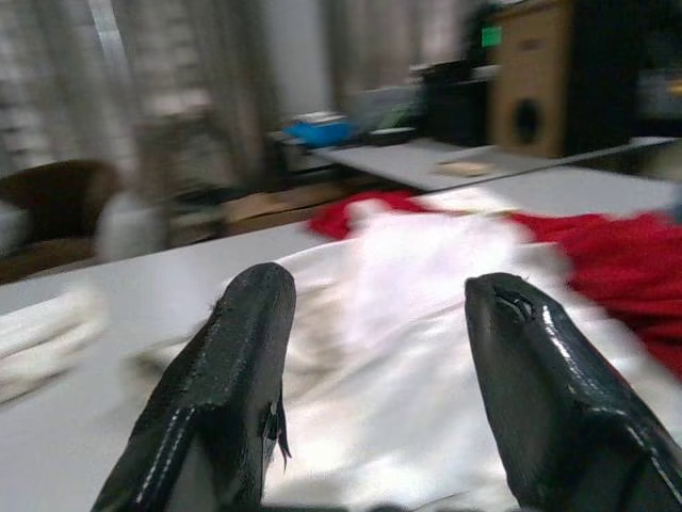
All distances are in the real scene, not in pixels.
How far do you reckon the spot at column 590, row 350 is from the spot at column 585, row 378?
0.6 centimeters
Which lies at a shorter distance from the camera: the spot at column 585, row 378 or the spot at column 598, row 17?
The spot at column 585, row 378
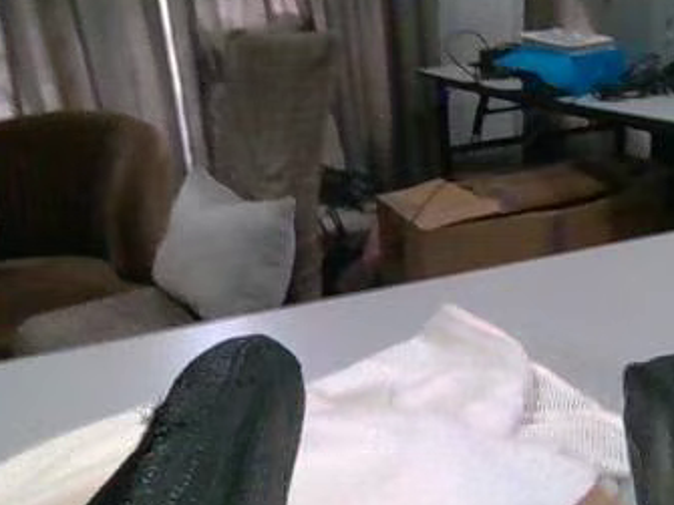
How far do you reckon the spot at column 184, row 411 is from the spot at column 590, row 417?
39.6 centimeters
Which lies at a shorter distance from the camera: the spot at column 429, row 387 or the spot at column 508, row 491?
The spot at column 508, row 491
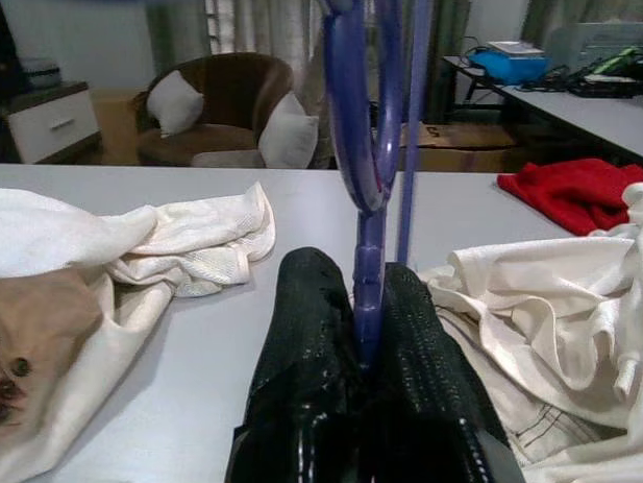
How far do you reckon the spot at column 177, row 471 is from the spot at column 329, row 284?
21.2 centimeters
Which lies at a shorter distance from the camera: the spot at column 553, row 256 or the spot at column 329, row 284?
The spot at column 329, row 284
